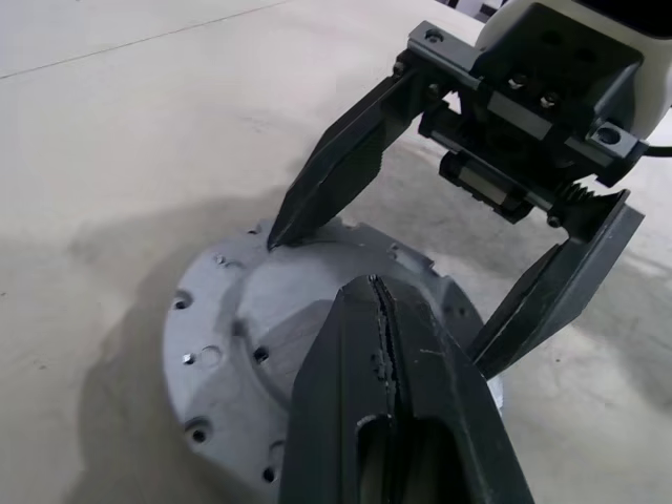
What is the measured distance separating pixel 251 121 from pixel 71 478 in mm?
187

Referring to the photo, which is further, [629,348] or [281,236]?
[629,348]

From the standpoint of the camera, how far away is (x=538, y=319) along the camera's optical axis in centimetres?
10.7

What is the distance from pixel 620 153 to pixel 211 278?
11.8cm

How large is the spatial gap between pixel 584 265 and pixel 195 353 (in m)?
0.105

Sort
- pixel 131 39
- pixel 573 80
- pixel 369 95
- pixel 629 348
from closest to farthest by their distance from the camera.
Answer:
1. pixel 573 80
2. pixel 369 95
3. pixel 629 348
4. pixel 131 39

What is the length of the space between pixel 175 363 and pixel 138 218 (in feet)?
0.286

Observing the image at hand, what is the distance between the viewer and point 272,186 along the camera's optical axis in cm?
20.2

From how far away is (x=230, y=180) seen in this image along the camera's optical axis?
19.7cm

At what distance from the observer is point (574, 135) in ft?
0.369

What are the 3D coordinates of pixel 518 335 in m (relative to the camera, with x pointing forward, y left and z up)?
(0.107, -0.048, -0.022)

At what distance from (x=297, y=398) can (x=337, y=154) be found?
0.084 metres

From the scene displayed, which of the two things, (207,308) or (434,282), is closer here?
(207,308)

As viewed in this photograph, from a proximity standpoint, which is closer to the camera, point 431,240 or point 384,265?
point 384,265

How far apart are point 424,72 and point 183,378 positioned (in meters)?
0.115

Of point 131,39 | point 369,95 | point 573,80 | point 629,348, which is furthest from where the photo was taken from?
point 131,39

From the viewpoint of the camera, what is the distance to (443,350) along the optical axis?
2.63 inches

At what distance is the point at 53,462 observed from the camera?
4.12 inches

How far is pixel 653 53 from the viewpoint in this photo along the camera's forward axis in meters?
0.108

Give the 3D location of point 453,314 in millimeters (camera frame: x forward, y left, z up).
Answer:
(130, -37, -19)

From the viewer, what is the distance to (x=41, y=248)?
0.144 metres

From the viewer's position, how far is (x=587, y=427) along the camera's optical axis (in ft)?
0.547

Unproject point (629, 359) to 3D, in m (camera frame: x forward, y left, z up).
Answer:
(0.202, -0.146, -0.053)
